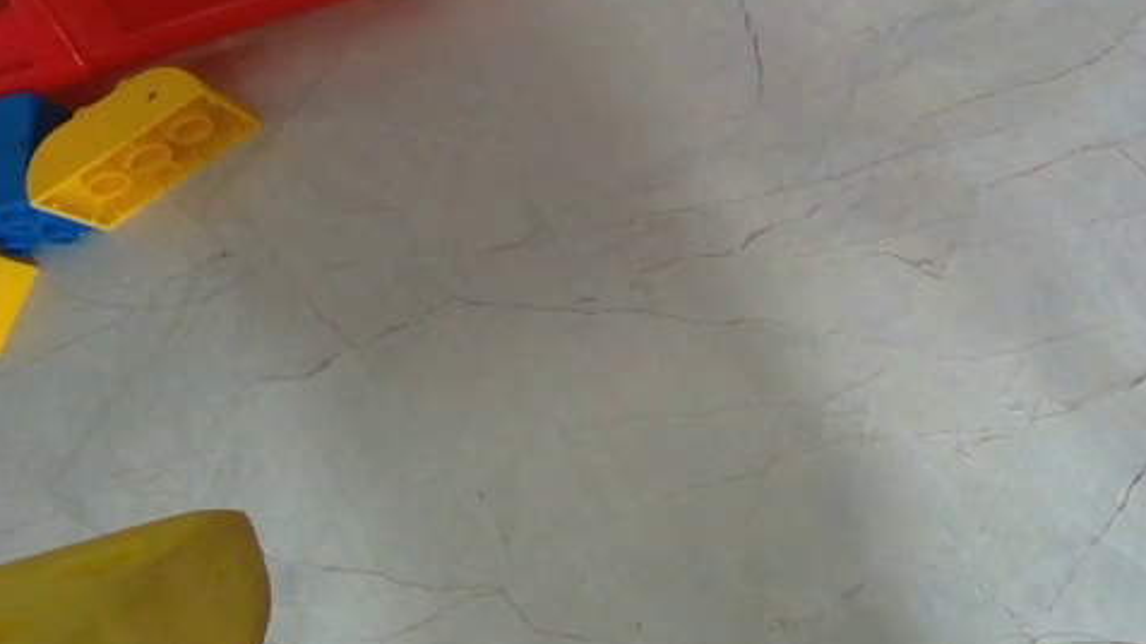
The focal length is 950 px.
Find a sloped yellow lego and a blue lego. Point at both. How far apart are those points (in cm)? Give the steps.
Sloped yellow lego: pixel (130, 145), depth ~ 29.2 cm
Blue lego: pixel (1, 133), depth ~ 29.6 cm
Difference across the image ~ 4.4 cm
Depth difference = 29.6 - 29.2 = 0.4 cm
Total distance = sqrt(difference across the image**2 + depth difference**2) = sqrt(4.4**2 + 0.4**2) = 4.4 cm
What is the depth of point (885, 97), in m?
0.289
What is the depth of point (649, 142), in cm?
29.6
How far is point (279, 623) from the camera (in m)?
0.271
